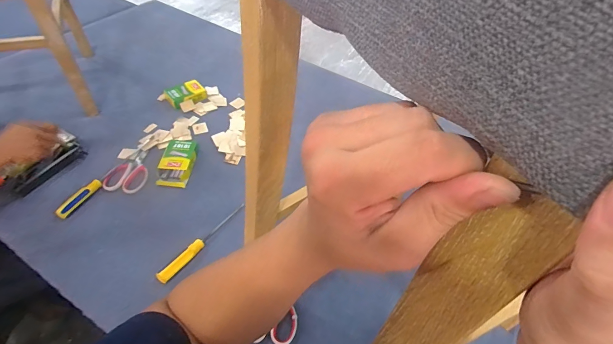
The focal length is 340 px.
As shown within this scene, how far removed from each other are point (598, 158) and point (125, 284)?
2.793 ft

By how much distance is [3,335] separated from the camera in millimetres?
1131

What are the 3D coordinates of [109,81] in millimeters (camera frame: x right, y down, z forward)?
(-662, -305, 1146)

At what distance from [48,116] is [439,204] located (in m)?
1.314

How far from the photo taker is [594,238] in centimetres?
9.9

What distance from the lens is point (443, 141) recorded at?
137 millimetres

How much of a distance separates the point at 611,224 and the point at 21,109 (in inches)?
57.95

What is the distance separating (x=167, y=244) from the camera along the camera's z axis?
0.801m

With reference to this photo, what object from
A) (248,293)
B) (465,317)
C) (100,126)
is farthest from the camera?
(100,126)

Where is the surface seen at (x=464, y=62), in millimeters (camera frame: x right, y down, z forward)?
(56, -39, 120)

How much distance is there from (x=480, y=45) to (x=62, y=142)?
1.062m

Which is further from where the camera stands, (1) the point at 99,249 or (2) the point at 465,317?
(1) the point at 99,249

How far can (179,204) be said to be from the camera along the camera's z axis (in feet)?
2.821

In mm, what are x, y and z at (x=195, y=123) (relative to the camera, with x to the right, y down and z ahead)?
(-347, -151, 1065)

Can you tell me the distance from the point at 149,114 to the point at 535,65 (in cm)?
116.7

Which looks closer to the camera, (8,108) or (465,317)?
(465,317)

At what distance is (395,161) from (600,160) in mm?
65

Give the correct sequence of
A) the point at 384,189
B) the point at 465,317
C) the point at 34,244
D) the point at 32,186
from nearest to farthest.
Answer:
the point at 384,189 < the point at 465,317 < the point at 34,244 < the point at 32,186

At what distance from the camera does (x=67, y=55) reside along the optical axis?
93.6 cm

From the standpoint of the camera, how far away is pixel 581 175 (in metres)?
0.104

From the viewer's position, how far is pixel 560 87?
9.7 cm

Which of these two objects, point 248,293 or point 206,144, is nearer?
point 248,293

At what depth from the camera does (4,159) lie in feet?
2.424
